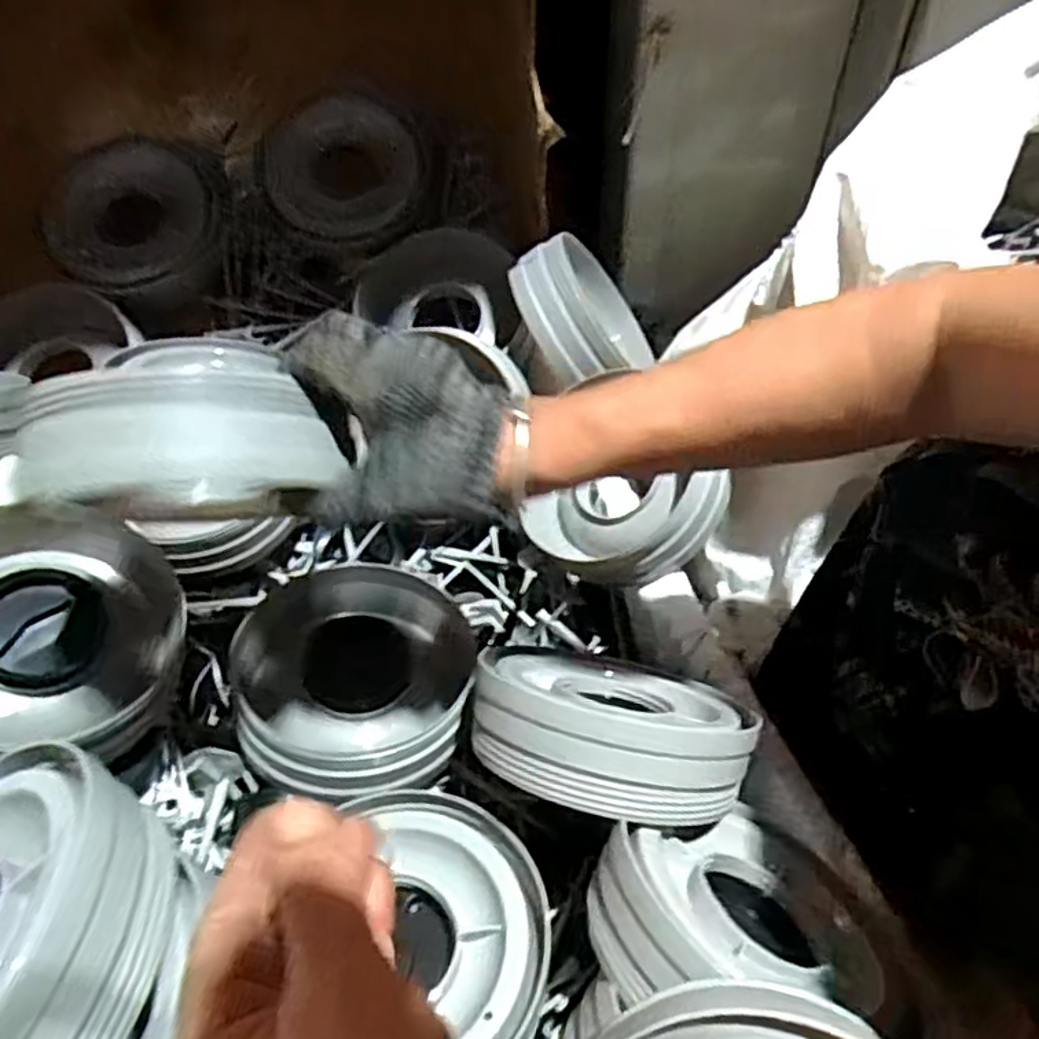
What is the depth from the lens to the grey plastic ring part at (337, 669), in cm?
55.0
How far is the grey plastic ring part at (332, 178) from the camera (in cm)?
76.5
